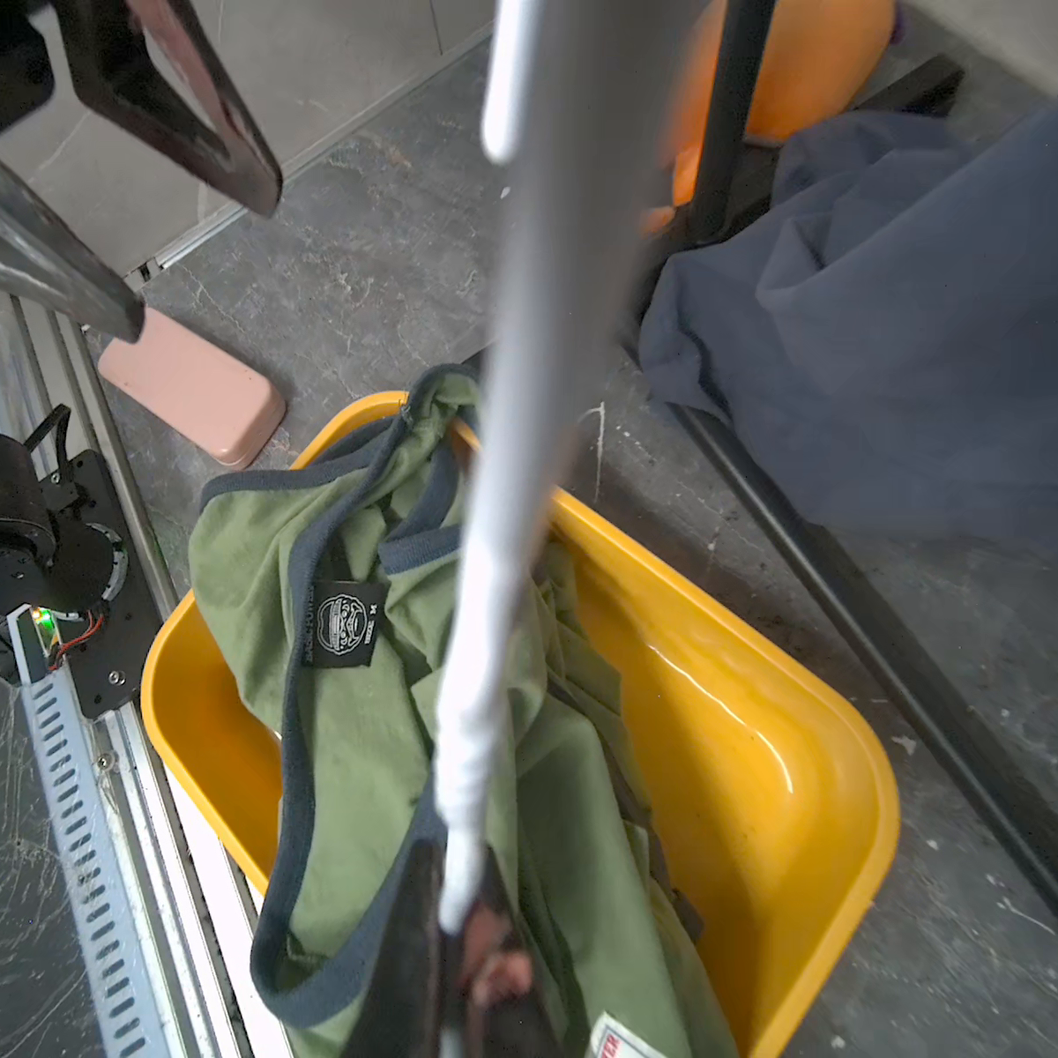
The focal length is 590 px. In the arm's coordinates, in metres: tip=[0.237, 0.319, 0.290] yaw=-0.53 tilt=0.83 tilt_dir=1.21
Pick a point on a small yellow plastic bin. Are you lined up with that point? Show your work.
Small yellow plastic bin: pixel (766, 769)
Going straight down, the gripper lands at: (466, 868)
Offset right in the picture ≈ 0.121 m
Offset up in the picture ≈ 0.014 m
Picture right, in the arm's axes = (cos(yaw), sin(yaw)) = (cos(-0.53), sin(-0.53)) = (0.863, -0.506)
Picture up, in the arm's axes = (-sin(yaw), cos(yaw)) = (0.506, 0.863)
Move = offset right × picture right + offset up × picture up = 0.121 × (0.863, -0.506) + 0.014 × (0.506, 0.863) = (0.112, -0.049) m
New position = tip + move = (0.237, 0.319) + (0.112, -0.049) = (0.349, 0.270) m
Length of the move = √(0.112² + (-0.049)²) = 0.122 m
Lined up (within 0.02 m)? 0.122 ≥ 0.02, so no
